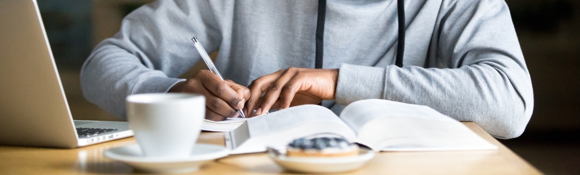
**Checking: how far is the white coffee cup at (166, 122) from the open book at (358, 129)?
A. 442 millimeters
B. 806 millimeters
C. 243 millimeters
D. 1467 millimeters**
C. 243 millimeters

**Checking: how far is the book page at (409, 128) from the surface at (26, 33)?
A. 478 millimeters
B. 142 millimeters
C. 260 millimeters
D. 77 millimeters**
A. 478 millimeters

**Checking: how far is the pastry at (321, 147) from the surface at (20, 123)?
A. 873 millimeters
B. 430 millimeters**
B. 430 millimeters

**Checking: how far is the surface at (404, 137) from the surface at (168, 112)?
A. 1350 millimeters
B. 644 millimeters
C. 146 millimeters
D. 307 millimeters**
D. 307 millimeters

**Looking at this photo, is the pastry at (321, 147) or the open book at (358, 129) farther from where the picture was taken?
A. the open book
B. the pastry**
A. the open book

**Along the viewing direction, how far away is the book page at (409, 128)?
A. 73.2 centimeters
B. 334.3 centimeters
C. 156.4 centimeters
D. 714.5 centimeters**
A. 73.2 centimeters

